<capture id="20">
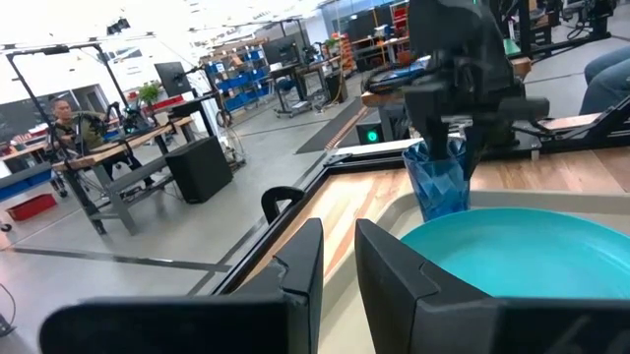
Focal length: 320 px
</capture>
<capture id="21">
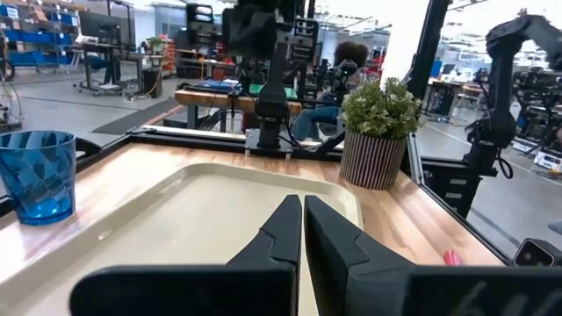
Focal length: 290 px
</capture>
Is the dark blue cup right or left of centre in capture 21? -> Left
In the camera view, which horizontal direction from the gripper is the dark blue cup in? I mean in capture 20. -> Right
